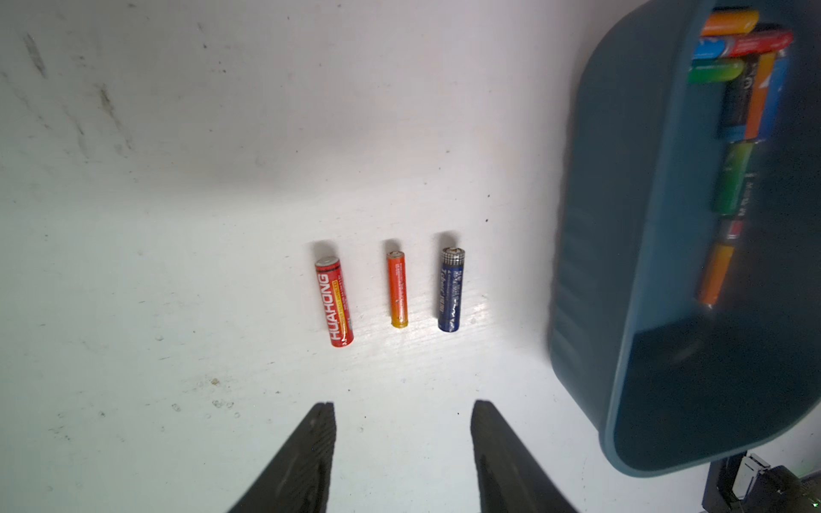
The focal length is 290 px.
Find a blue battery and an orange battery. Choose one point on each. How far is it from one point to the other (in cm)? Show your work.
Blue battery: at (451, 271), depth ≈ 16.2 cm
Orange battery: at (394, 257), depth ≈ 15.8 cm
Difference in the image plane ≈ 3.3 cm
Depth difference = 16.2 - 15.8 = 0.4 cm
Total distance = √(difference in the image plane² + depth difference²) = √(3.3² + 0.4²) = 3.3 cm
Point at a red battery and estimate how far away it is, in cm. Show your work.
Position in the image: (329, 269)
Edge pixels: (326, 257), (343, 346)
Size in the image = √((343 - 326)² + (346 - 257)²) = 91 px
Real size ≈ 4.9 cm
Depth = focal length · real size / size in the image = 290 · 4.9 / 91 = 15.6 cm
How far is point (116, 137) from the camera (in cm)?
12.6
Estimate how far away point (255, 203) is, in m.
0.144
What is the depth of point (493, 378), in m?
0.209
